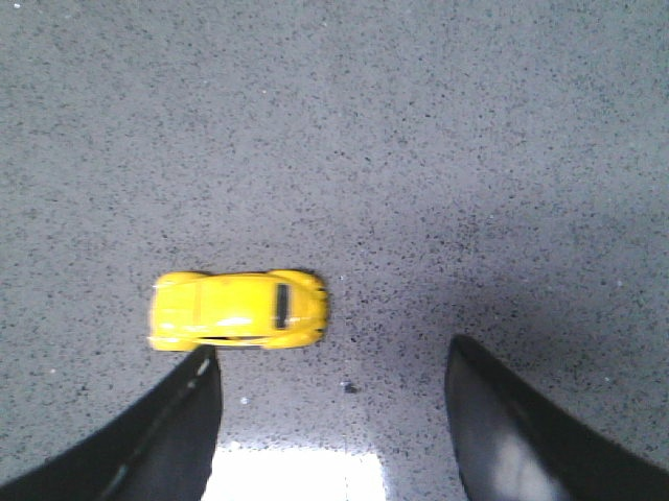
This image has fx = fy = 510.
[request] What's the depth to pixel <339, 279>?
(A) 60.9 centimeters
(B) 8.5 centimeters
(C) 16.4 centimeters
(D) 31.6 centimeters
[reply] D
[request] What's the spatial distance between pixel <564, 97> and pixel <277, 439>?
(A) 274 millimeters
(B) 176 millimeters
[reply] A
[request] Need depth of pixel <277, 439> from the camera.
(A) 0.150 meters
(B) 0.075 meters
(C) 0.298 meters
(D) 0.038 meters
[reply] C
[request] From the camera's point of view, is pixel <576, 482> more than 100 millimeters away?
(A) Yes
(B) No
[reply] B
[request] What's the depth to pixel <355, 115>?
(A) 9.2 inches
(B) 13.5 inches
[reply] B
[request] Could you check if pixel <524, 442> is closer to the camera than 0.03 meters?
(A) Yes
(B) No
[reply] B
